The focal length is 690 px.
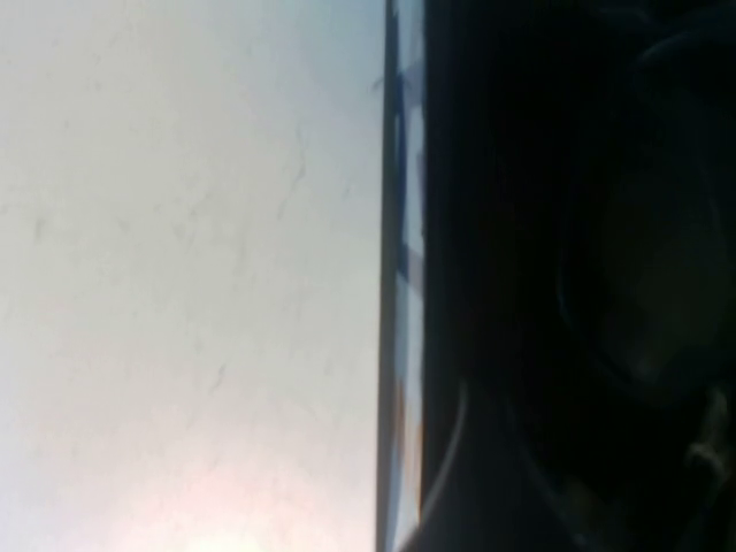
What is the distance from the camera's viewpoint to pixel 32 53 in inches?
5.32

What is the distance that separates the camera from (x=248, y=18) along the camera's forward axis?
0.450 feet

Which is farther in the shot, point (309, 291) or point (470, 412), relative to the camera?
point (309, 291)

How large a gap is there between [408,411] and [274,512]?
39mm

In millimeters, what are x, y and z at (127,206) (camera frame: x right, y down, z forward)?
(-47, -16, 142)

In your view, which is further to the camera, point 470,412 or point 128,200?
point 128,200

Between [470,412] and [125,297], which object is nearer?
[470,412]

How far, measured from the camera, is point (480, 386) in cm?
10.5

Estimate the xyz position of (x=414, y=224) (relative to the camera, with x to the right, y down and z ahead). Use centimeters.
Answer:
(1.2, -1.2, 14.5)

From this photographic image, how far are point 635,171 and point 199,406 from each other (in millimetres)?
104

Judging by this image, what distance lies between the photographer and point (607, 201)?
145 millimetres

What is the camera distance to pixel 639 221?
14.5cm

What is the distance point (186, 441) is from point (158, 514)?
0.018 m

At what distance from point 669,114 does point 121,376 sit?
12.6 cm

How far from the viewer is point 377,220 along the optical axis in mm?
146

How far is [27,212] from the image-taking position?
140 millimetres

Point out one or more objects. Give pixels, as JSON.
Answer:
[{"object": "glasses", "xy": [644, 289]}]

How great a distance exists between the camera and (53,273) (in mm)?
143
